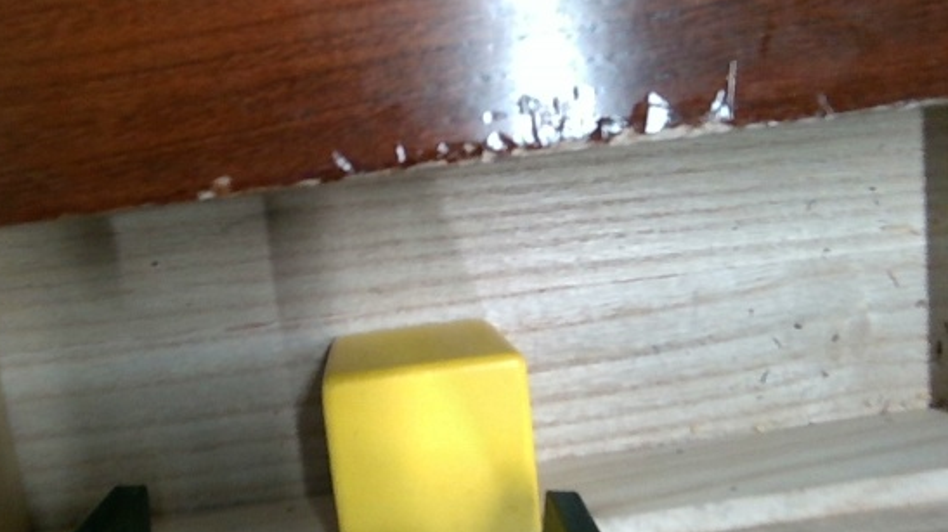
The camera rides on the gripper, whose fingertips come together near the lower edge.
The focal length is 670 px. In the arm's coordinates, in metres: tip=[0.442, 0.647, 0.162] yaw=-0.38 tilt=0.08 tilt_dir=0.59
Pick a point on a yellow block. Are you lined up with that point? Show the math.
Yellow block: pixel (432, 444)
Spot straight below the gripper: (353, 506)
Gap right in the picture ~ 0.018 m
Gap up in the picture ~ 0.017 m
Picture right, in the arm's axes = (cos(yaw), sin(yaw)) = (cos(-0.38), sin(-0.38)) = (0.929, -0.371)
Picture up, in the arm's axes = (-sin(yaw), cos(yaw)) = (0.371, 0.929)
Move = gap right * picture right + gap up * picture up = 0.018 * (0.929, -0.371) + 0.017 * (0.371, 0.929) = (0.023, 0.009) m
Target = tip + move = (0.442, 0.647) + (0.023, 0.009) = (0.465, 0.656) m
Distance to move = sqrt(0.023**2 + 0.009**2) = 0.025 m
Lined up (within 0.02 m)? 0.025 >= 0.02, so no
